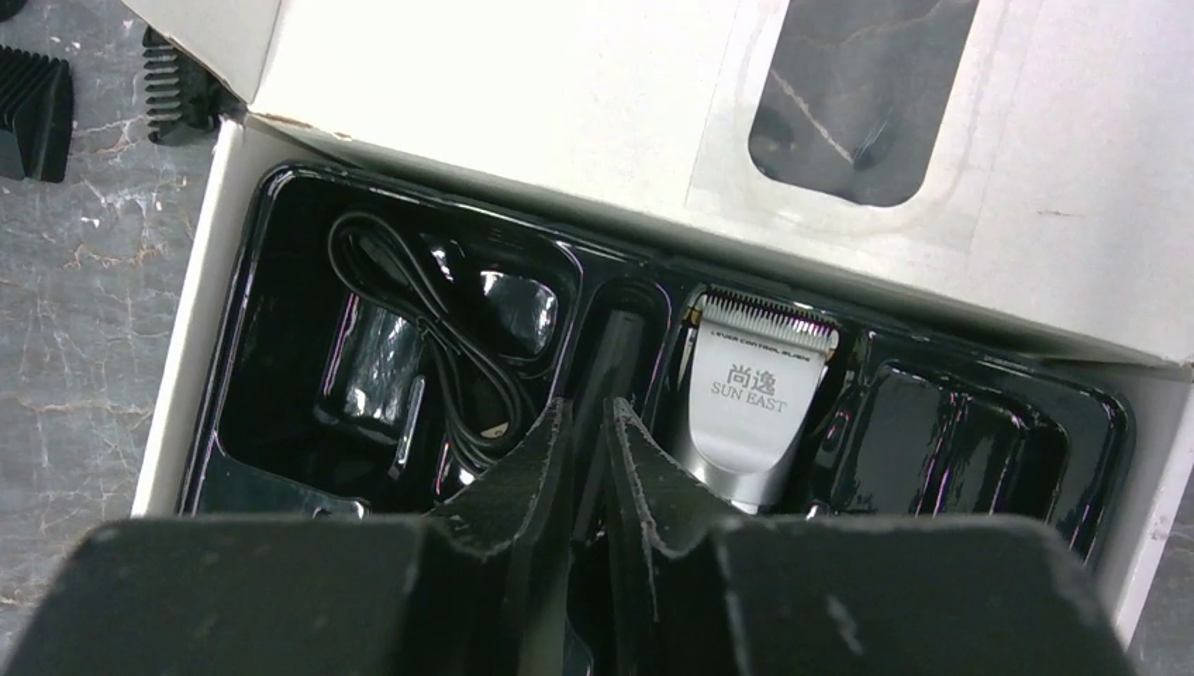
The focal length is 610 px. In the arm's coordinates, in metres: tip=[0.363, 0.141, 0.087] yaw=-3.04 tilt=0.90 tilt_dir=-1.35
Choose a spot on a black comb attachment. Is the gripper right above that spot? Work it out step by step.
Black comb attachment: pixel (35, 76)
Where the gripper would land: (598, 403)
Gap right in the image ~ -0.242 m
Gap up in the image ~ 0.127 m
Image right, in the arm's axes = (cos(yaw), sin(yaw)) = (cos(-3.04), sin(-3.04)) = (-0.995, -0.101)
Image up, in the arm's axes = (-sin(yaw), cos(yaw)) = (0.101, -0.995)
Move = gap right * image right + gap up * image up = -0.242 * (-0.995, -0.101) + 0.127 * (0.101, -0.995) = (0.254, -0.102) m
New position = tip + move = (0.363, 0.141) + (0.254, -0.102) = (0.617, 0.039) m
Length of the move = sqrt(0.254**2 + (-0.102)**2) = 0.274 m
Lined up (within 0.02 m)? 0.274 >= 0.02, so no
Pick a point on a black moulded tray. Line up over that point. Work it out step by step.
Black moulded tray: pixel (955, 428)
Where the gripper would land: (598, 403)
Gap right in the image ~ 0.097 m
Gap up in the image ~ -0.008 m
Image right, in the arm's axes = (cos(yaw), sin(yaw)) = (cos(-3.04), sin(-3.04)) = (-0.995, -0.101)
Image up, in the arm's axes = (-sin(yaw), cos(yaw)) = (0.101, -0.995)
Move = gap right * image right + gap up * image up = 0.097 * (-0.995, -0.101) + (-0.008) * (0.101, -0.995) = (-0.097, -0.002) m
New position = tip + move = (0.363, 0.141) + (-0.097, -0.002) = (0.266, 0.139) m
Length of the move = sqrt((-0.097)**2 + (-0.002)**2) = 0.097 m
Lined up already (within 0.02 m)? 0.097 >= 0.02, so no
